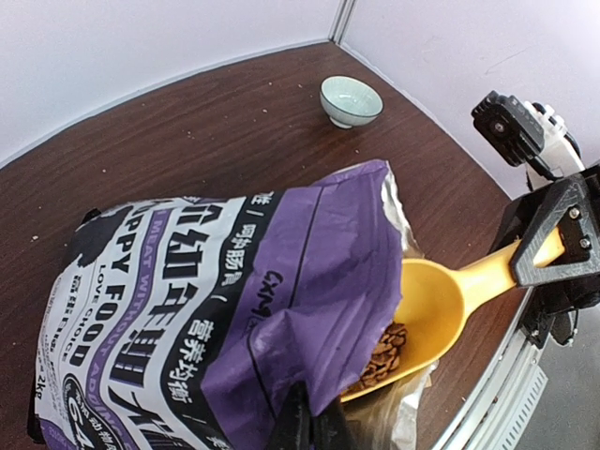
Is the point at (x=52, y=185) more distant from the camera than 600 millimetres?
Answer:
No.
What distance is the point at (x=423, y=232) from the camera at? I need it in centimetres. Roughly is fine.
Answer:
Around 47 centimetres.
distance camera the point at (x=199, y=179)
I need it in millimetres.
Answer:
Depth: 415 millimetres.
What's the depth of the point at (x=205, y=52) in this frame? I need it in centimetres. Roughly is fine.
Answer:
The camera is 53 centimetres from the point at (x=205, y=52).
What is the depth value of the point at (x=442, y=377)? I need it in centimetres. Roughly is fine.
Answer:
It's about 36 centimetres away.
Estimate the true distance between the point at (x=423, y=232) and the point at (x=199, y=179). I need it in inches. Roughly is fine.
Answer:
~13 inches
